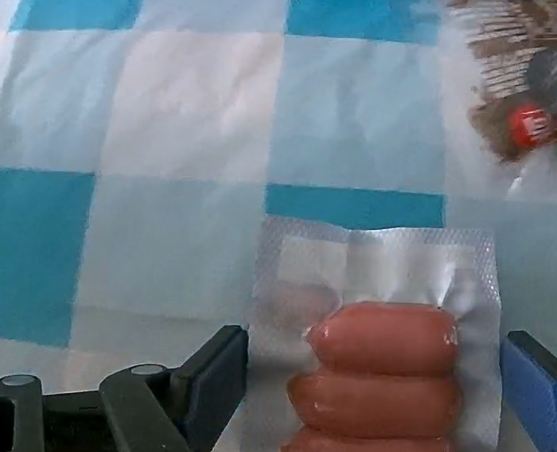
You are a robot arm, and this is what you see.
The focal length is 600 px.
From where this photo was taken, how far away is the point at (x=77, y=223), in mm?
181 mm
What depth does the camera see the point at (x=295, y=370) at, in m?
0.152 m
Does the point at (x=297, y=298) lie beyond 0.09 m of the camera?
yes
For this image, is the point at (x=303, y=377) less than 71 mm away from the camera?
no
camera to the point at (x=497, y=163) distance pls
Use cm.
18.1 cm
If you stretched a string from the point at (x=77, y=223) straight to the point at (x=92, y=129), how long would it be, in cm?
3.3 cm
